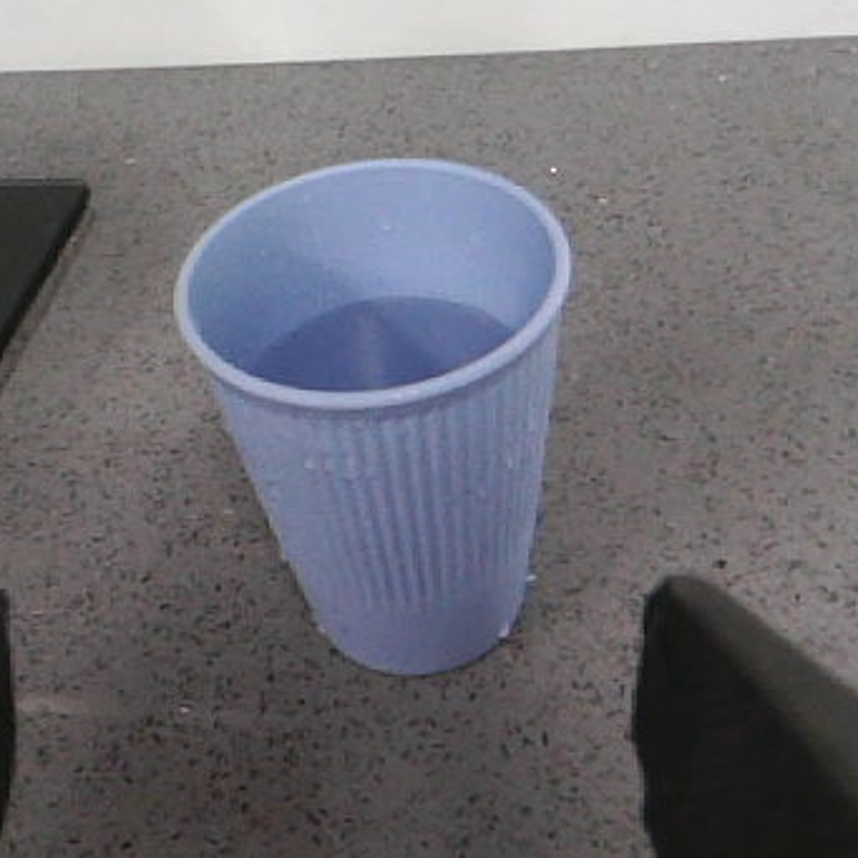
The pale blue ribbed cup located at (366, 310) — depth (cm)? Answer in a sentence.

The pale blue ribbed cup located at (366, 310) is at a depth of 30.3 centimeters.

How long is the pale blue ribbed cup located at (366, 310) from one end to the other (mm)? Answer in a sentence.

End to end, the pale blue ribbed cup located at (366, 310) spans about 117 millimeters.

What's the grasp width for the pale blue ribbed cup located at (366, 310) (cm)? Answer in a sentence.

The real-world width of the pale blue ribbed cup located at (366, 310) is close to 7.2 centimeters.

